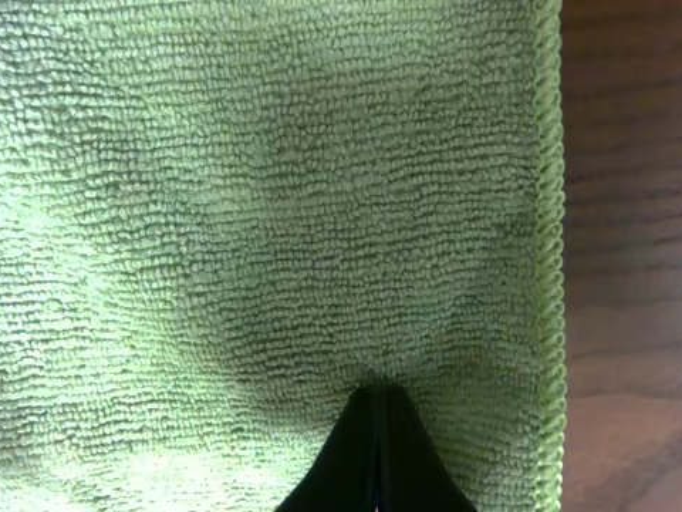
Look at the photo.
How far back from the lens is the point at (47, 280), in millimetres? Looks like 91 millimetres.
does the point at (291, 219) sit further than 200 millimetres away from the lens No.
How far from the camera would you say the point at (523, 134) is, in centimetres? The depth is 8.2 centimetres.
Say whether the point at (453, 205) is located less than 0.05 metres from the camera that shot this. No.
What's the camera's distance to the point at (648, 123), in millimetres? Its depth is about 82 millimetres.
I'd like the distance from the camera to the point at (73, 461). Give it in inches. 3.9 inches, roughly.
